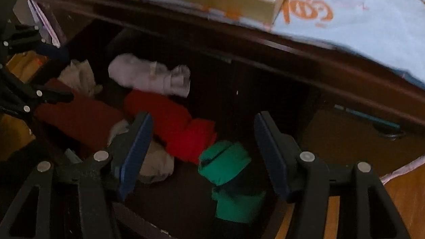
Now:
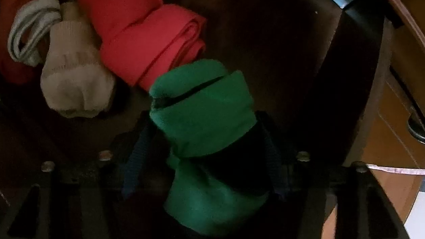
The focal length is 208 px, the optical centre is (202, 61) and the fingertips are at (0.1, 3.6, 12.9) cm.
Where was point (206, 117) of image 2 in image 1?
[224, 163]
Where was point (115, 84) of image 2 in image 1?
[174, 160]
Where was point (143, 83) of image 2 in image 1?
[191, 156]
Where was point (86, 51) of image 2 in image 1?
[156, 144]
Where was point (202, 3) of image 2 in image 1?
[211, 113]
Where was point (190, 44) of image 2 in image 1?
[211, 135]
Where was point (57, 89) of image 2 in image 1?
[145, 165]
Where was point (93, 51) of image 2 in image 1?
[159, 145]
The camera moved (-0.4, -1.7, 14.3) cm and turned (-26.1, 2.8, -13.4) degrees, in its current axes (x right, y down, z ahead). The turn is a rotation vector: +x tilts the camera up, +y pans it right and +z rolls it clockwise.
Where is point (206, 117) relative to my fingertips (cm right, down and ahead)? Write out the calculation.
Same point in image 1: (224, 163)
Lens distortion: too large to triangulate
Estimated depth: about 9.9 cm
Right of the camera = (x - centre x) * depth / focal length = (206 - 202) * 9.9 / 208 = 0.2 cm
Down from the camera = (y - centre y) * depth / focal length = (117 - 61) * 9.9 / 208 = 2.7 cm
Offset = (right, down, depth) - fingertips = (0.2, 2.7, 9.9) - (0.1, 3.6, 12.9) = (0.1, -0.9, -3.0) cm
If I closed now, would that point be between the fingertips? maybe
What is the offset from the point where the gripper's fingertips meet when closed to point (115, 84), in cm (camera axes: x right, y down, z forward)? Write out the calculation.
Same point in image 1: (174, 160)
Lens distortion: large, but it has little effect on this depth
With the camera's turn undone = (174, 160) rotated by (26.1, -2.8, 13.4) degrees = (157, 50)
Parallax in x = 157 - 115 = 42 px
Pixels from centre = 157 - 202 = -45 px
Depth = (focal length * move right - pixels from centre * move ahead) / parallax = (208 * (-0.4) - (-45) * 14.3) / 42 = (-83.2 - (-643.5)) / 42 = 560.3 / 42 = 13.3 cm
Right of the camera: about -6.0 cm
Down from the camera: about 1.6 cm
Offset = (right, down, depth) - fingertips = (-6.0, 1.6, 13.3) - (0.1, 3.6, 12.9) = (-6.1, -2.0, 0.4) cm
If I closed now, would that point be between the fingertips? no
